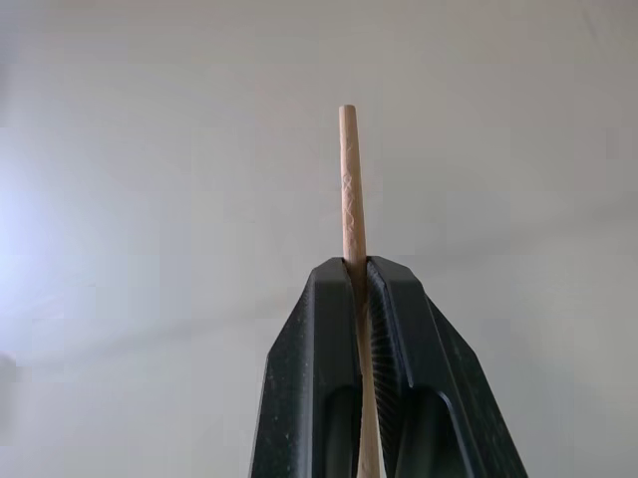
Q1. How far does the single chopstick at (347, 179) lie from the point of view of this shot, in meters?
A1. 0.107 meters

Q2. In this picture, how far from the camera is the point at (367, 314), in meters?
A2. 0.093 meters

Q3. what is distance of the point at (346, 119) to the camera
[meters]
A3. 0.116 meters

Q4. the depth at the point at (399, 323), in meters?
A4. 0.068 meters

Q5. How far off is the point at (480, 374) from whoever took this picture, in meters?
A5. 0.063 meters

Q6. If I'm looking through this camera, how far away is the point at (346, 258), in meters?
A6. 0.097 meters

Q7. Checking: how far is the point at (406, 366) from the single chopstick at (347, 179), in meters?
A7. 0.058 meters

